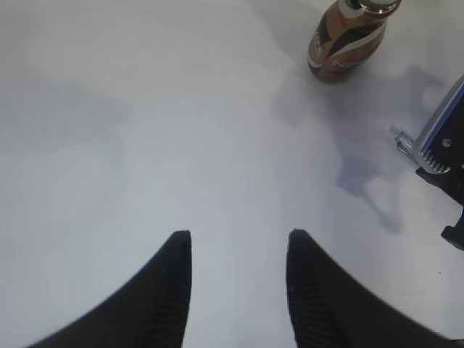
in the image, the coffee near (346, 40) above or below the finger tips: above
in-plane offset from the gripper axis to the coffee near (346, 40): right by 9 centimetres, up by 6 centimetres
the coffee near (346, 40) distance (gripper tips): 24 centimetres
